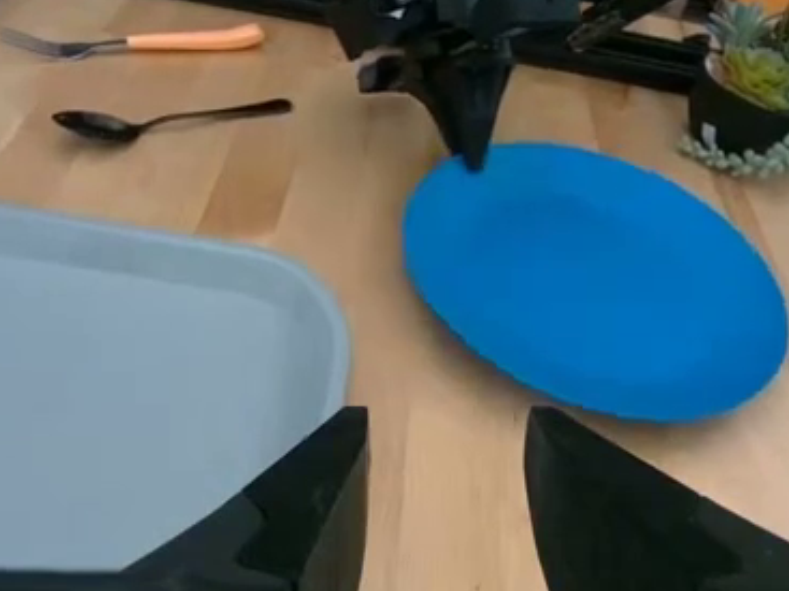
Gripper tips nearest to the dark spoon or the tray near <1, 383>?
Answer: tray
